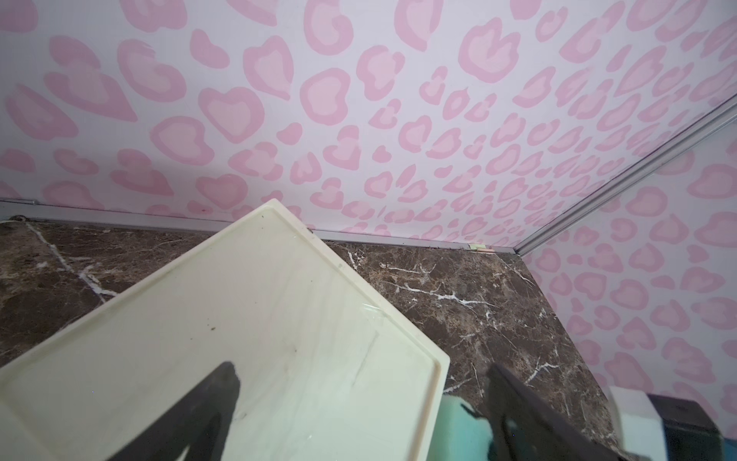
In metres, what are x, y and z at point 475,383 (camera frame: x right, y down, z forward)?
(0.217, 0.272, 0.485)

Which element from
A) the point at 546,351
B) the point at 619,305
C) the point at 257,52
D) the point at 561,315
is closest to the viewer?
the point at 257,52

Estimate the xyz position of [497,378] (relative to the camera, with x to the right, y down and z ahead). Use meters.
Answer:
(0.047, 0.048, 0.088)

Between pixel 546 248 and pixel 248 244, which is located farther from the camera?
pixel 546 248

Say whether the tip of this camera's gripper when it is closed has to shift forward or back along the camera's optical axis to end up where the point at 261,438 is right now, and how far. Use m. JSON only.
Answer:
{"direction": "forward", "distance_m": 0.041}

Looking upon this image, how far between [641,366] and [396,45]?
89.3 centimetres

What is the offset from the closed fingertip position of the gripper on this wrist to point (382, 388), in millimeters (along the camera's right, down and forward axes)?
(16, 54, 86)

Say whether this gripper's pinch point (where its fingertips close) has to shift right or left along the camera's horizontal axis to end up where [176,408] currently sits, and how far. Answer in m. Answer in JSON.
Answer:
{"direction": "left", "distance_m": 0.050}

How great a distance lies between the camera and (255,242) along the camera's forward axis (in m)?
0.198

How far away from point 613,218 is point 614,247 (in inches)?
2.92

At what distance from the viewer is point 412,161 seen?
18.49 inches

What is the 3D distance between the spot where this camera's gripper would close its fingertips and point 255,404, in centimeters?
8.5

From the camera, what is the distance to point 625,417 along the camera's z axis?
0.174m

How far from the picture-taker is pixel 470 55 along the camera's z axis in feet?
1.143

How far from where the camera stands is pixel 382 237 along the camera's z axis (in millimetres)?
608

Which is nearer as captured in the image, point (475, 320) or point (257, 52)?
point (257, 52)

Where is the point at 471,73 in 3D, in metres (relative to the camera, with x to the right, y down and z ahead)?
(0.159, -0.210, 0.369)

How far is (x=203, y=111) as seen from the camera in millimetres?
317

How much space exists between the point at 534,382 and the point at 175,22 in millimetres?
802

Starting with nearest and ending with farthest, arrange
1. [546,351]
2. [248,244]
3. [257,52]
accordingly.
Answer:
[248,244]
[257,52]
[546,351]

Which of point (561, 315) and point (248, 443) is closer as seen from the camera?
point (248, 443)

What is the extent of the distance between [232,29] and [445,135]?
0.333m

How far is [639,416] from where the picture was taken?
16.9 cm

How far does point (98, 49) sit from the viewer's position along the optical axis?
0.250 metres

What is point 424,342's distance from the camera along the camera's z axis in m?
0.219

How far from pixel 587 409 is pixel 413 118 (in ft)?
2.322

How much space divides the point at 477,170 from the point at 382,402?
0.477 meters
